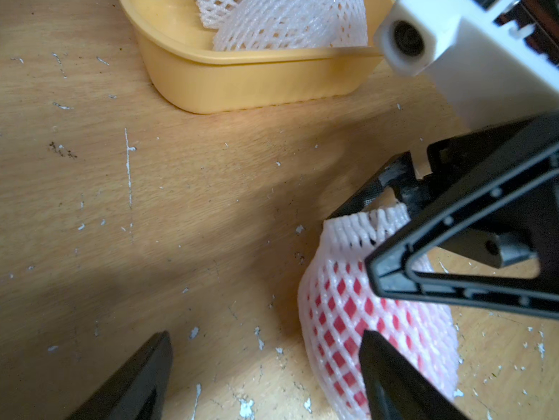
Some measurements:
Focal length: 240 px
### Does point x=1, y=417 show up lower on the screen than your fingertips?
yes

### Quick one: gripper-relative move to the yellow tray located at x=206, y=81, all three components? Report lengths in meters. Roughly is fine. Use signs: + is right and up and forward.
[-0.04, 0.09, 0.12]

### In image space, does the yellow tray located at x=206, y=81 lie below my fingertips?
no

